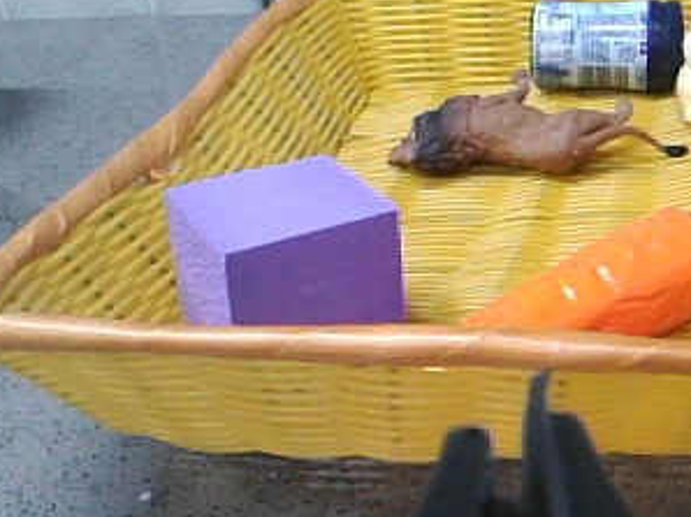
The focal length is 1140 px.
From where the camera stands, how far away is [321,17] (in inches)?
23.84

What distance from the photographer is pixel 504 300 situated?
364mm

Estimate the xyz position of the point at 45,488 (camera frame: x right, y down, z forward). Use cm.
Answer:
(-9.7, 7.4, 39.6)

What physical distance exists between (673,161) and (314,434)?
0.858ft

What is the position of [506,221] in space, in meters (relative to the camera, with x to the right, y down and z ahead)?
(0.070, -0.016, 0.495)

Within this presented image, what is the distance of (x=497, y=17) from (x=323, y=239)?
319 millimetres

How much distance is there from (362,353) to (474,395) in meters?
0.033

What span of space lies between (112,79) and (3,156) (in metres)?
0.112

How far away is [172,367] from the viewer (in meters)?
0.319

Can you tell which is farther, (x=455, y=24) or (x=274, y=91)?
(x=455, y=24)

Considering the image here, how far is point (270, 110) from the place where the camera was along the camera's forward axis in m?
0.541

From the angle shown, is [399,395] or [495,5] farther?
[495,5]

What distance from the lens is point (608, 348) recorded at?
0.931ft

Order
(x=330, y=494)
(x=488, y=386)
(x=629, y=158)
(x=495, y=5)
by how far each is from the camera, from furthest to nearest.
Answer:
1. (x=495, y=5)
2. (x=629, y=158)
3. (x=330, y=494)
4. (x=488, y=386)

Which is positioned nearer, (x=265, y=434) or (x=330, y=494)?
(x=265, y=434)

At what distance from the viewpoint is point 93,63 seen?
77.0 cm

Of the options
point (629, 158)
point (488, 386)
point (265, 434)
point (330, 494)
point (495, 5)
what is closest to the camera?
point (488, 386)

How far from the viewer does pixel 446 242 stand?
486mm

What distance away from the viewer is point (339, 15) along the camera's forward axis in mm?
620

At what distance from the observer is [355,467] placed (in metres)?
0.378

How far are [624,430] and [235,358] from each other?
110 mm

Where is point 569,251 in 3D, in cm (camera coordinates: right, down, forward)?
(9.2, -0.3, 46.4)

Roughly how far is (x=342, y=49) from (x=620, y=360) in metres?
0.367
